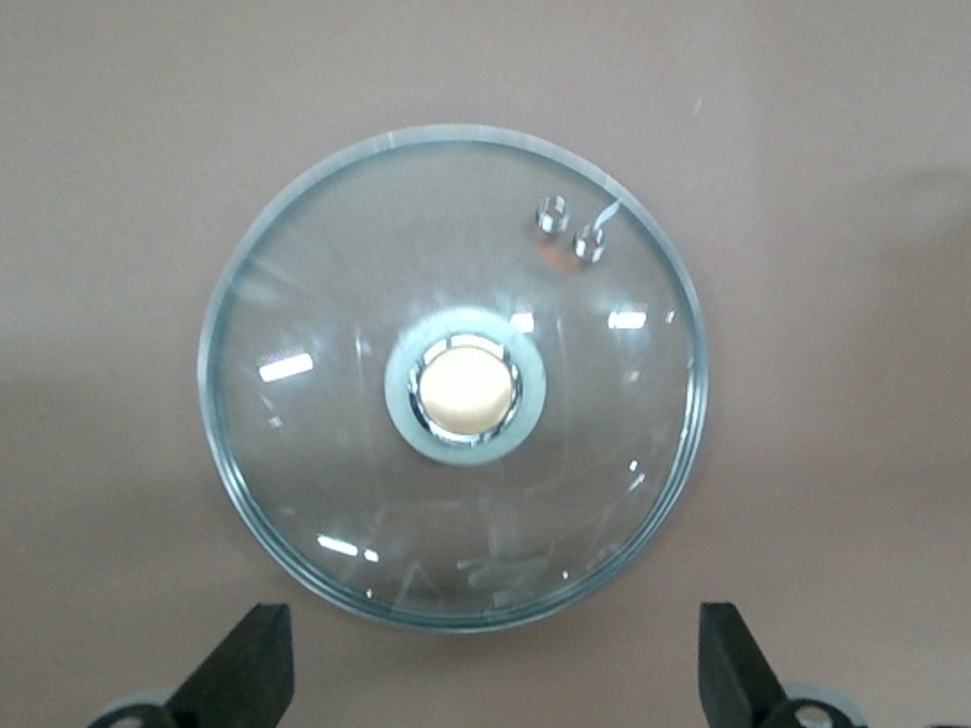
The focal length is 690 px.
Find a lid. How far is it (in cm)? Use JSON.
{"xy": [323, 459], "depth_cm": 32.6}
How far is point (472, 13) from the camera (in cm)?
33.1
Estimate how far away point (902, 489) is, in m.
0.363
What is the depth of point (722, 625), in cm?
13.6
